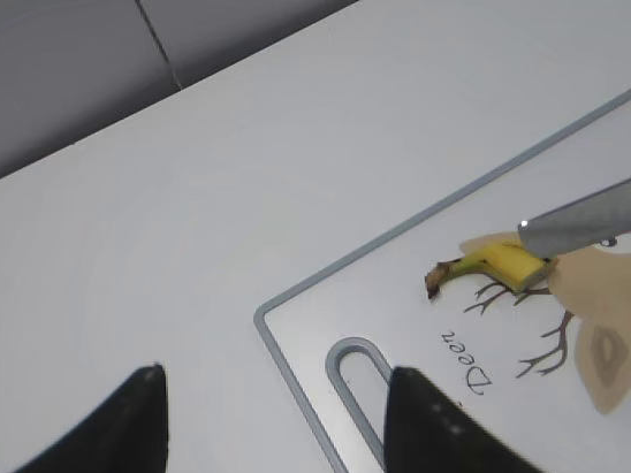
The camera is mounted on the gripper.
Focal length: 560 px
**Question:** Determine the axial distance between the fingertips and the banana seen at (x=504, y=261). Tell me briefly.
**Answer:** Close to 0.253m.

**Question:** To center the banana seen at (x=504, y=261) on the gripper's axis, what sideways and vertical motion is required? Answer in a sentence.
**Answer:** It's 0.155m right and 0.062m down.

